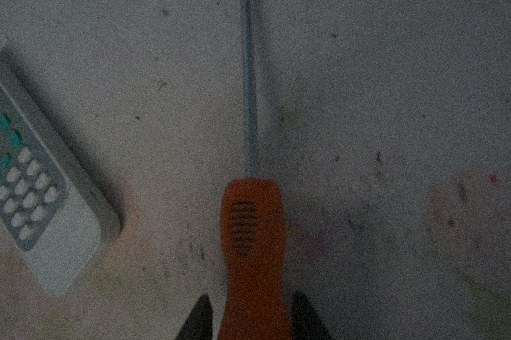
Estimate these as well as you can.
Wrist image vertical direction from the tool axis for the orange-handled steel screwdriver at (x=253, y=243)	Up.
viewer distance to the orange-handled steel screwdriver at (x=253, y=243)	8.0 cm.
